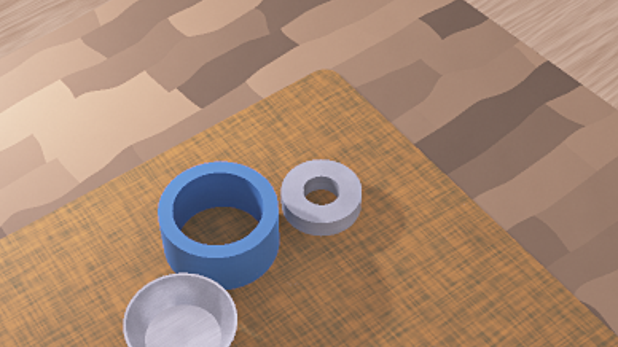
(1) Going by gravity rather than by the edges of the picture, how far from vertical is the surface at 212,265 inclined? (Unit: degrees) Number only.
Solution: 2
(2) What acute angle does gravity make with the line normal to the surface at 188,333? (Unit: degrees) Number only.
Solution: 0
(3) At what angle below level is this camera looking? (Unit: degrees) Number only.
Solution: 51
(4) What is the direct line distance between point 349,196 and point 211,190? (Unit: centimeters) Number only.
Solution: 12.0
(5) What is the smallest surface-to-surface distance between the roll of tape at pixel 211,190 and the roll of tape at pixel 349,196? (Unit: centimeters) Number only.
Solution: 1.1
